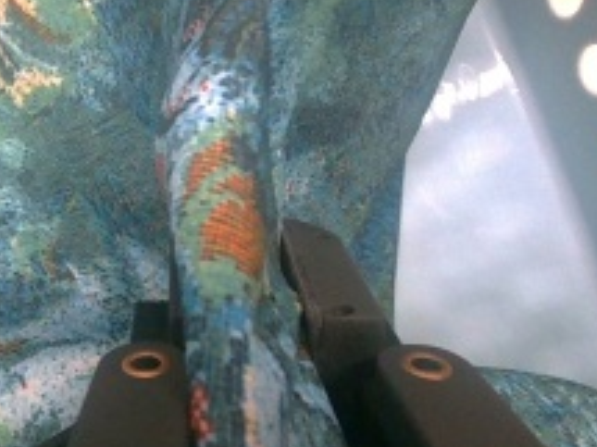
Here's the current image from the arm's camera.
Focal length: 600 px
Based on this photo, what's the distance between the surface at (292, 334) and the surface at (495, 420)? Measure in mm. Roughly is fine. Reply in plain English.
Roughly 26 millimeters.
Measure the straight-line distance from the surface at (256, 240) to the surface at (423, 434). Measure in mm. Roughly is fine. Reply in plain English.
They're about 32 millimeters apart.
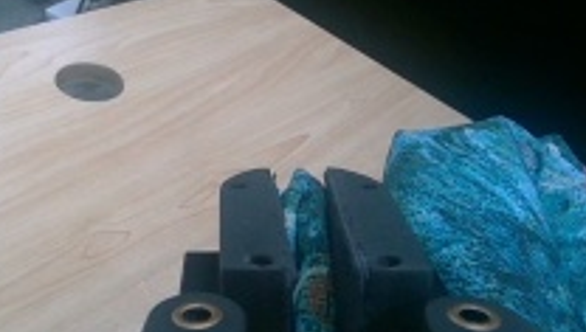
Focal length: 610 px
Based on this photo, what's the distance between the surface at (452, 257) and the surface at (147, 83)? Measure in mm. Roughly is fine. Reply in plain English.
Roughly 371 millimeters.
Measure the straight-line distance from the surface at (88, 192) to the surface at (485, 37). Measure in mm. Roughly is fine. Reply in plain English.
They're about 581 millimeters apart.
